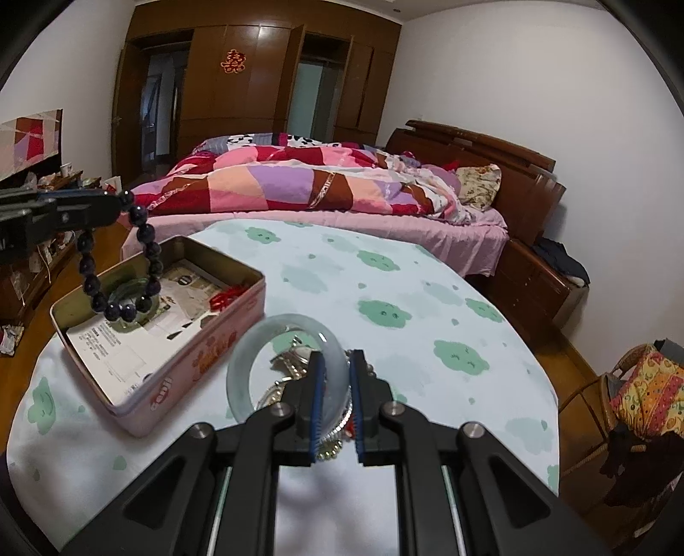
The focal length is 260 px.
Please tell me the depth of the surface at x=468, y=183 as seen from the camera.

Estimated at 1.48 m.

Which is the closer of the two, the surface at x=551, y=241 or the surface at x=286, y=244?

The surface at x=286, y=244 sits closer.

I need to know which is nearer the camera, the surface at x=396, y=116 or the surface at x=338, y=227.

That would be the surface at x=338, y=227.

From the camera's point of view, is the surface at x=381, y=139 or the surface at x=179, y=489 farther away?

The farther one is the surface at x=381, y=139.

